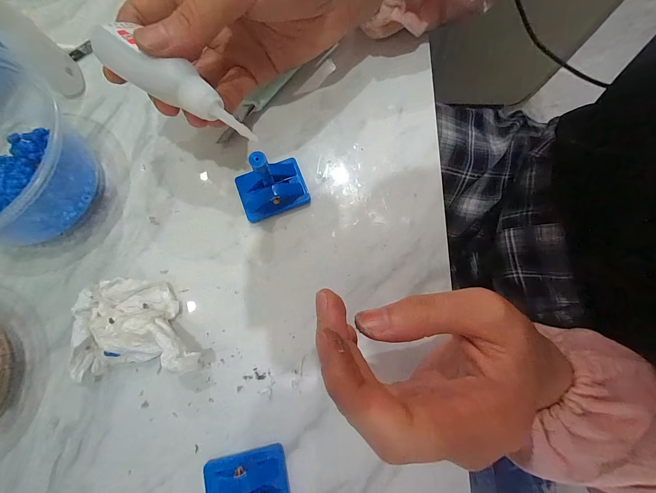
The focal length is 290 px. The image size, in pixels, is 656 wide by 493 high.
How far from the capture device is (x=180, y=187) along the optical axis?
0.680ft

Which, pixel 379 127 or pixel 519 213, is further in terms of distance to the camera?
pixel 519 213

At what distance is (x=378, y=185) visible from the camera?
0.21 m

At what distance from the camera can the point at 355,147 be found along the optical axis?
0.21 meters

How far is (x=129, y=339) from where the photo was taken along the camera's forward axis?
0.17 m

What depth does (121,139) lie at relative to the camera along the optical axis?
0.22 meters

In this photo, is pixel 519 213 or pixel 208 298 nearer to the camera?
pixel 208 298

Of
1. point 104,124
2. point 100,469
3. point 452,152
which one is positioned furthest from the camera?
point 452,152

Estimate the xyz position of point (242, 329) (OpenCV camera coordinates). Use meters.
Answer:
(-0.054, 0.053, 0.186)

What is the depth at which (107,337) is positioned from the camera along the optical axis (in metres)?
0.16

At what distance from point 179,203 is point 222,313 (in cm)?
8.2

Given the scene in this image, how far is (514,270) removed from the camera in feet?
1.06

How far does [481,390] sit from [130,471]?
0.20 meters

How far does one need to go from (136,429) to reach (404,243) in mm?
199

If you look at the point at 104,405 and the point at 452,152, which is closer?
the point at 104,405

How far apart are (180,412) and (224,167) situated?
0.16 m

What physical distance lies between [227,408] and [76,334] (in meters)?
0.09

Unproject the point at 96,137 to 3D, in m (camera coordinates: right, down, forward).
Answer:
(-0.169, -0.080, 0.215)

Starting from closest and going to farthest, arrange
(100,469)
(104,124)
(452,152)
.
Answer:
(100,469) → (104,124) → (452,152)

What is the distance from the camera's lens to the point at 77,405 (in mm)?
176

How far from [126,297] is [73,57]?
195mm

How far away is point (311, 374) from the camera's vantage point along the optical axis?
0.590ft

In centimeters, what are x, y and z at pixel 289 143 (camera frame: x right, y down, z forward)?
(-2.8, -7.4, 21.3)
